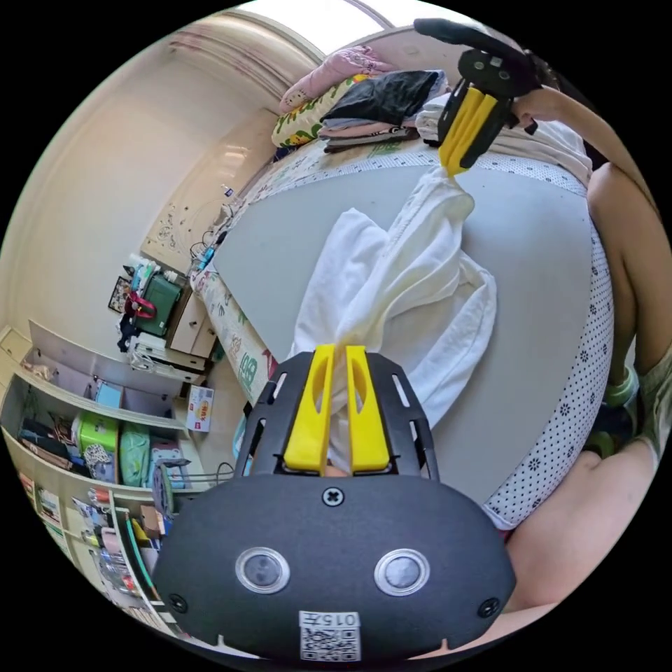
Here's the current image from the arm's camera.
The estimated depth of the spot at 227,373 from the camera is 164.5 cm.
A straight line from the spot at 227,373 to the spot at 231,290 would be 125.6 cm long.
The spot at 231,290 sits 67.2 cm from the camera.
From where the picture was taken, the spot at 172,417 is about 188.5 cm away.
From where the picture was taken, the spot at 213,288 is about 93.3 cm away.
